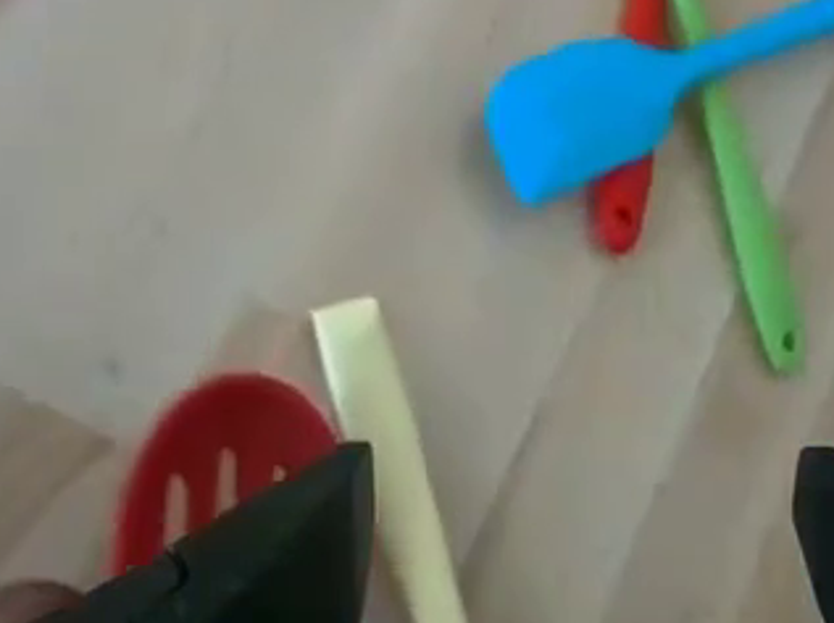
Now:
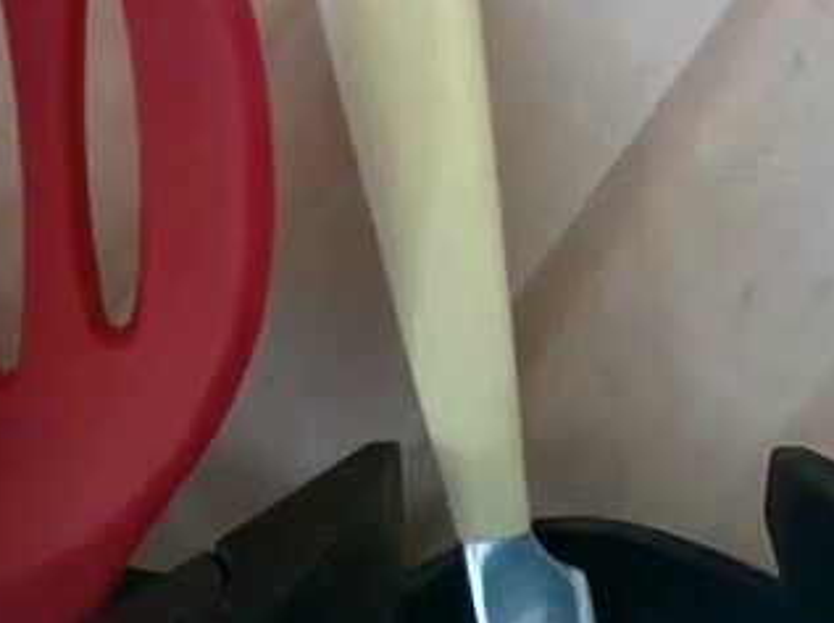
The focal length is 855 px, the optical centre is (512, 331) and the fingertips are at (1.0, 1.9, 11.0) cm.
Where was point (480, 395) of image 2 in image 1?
[444, 614]
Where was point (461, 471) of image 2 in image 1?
out of view
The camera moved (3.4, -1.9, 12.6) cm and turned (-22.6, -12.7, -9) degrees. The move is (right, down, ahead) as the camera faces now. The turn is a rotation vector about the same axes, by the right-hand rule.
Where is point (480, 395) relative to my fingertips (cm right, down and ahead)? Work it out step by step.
Same point in image 1: (444, 614)
Lens distortion: small
Corrected for the turn = (444, 614) rotated by (22.6, 12.7, 9) degrees = (619, 269)
Parallax in x = 619 − 480 = 139 px
Pixels from centre = 619 − 512 = 107 px
Depth = (focal length × move right − pixels from centre × move ahead) ÷ parallax = (855 × 3.4 − 107 × 12.6) ÷ 139 = (2907 − 1348.2) ÷ 139 = 1558.8 ÷ 139 = 11.2 cm
Right of the camera = (x − centre x) × depth ÷ focal length = (480 − 512) × 11.2 ÷ 855 = -0.4 cm
Down from the camera = (y − centre y) × depth ÷ focal length = (395 − 331) × 11.2 ÷ 855 = 0.8 cm
From the fingertips = (right, down, depth) − fingertips = (-0.4, 0.8, 11.2) − (1.0, 1.9, 11.0) = (-1.4, -1.1, 0.2) cm
Between the fingers? maybe
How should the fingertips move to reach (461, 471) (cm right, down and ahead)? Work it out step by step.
Same point in image 1: out of view, so can't triangulate
Depth by eye ≈ 10.5 cm
Right of the camera = (x − centre x) × depth ÷ focal length = (461 − 512) × 10.5 ÷ 855 = -0.6 cm
Down from the camera = (y − centre y) × depth ÷ focal length = (471 − 331) × 10.5 ÷ 855 = 1.7 cm
From the fingertips = (right, down, depth) − fingertips = (-0.6, 1.7, 10.5) − (1.0, 1.9, 11.0) = (-1.6, -0.2, -0.5) cm
Between the fingers? yes
